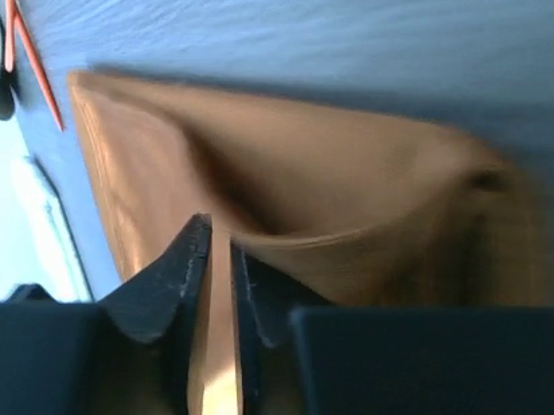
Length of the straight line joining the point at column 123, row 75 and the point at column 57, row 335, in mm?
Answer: ~192 millimetres
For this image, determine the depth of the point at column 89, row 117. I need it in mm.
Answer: ~243 millimetres
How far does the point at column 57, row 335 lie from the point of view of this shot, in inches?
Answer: ~1.4 inches
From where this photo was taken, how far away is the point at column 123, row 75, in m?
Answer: ~0.211 metres
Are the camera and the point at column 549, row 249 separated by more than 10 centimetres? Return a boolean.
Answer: false
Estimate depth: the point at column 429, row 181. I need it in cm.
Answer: ~8.6 centimetres
